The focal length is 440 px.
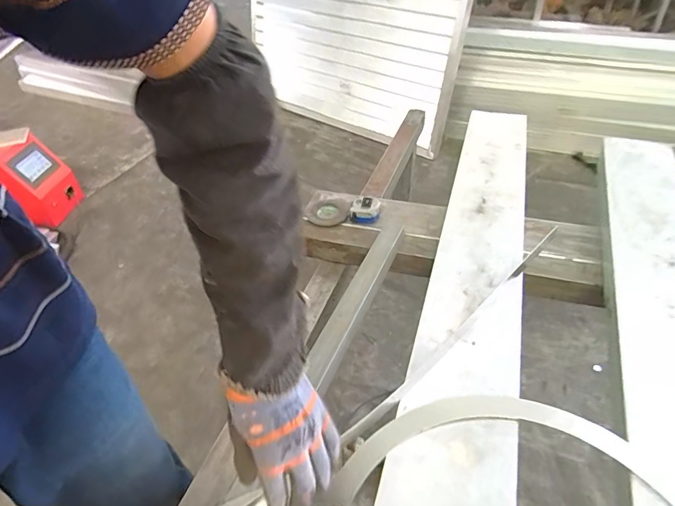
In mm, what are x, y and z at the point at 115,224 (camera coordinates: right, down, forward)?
(-1082, -137, 2161)

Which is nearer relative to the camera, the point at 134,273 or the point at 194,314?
the point at 194,314

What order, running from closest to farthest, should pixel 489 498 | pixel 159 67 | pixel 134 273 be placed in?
1. pixel 159 67
2. pixel 489 498
3. pixel 134 273

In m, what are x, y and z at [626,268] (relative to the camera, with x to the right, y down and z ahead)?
(0.556, 0.030, 0.852)

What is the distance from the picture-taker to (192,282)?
66.75 inches

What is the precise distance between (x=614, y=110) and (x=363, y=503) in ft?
7.659

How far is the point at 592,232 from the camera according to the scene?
92.4 centimetres

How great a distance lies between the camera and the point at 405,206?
103.7cm

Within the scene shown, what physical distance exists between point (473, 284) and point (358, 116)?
219.4 cm

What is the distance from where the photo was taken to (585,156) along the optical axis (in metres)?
2.406

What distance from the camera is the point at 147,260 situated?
1.893m

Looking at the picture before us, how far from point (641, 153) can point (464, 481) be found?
3.141 ft

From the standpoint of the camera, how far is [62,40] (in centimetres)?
28.6

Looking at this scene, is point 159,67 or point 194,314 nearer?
point 159,67

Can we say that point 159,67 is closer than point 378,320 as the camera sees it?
Yes

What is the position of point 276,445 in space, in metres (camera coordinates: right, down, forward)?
(-0.055, 0.174, 0.399)

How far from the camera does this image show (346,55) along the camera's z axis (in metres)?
2.690

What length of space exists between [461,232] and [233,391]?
0.604 metres

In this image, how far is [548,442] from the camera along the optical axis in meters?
1.211

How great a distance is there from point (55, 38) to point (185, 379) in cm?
127.6

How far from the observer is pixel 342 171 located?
96.98 inches

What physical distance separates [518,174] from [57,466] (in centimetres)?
96.4

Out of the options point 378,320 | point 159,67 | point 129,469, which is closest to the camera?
point 159,67
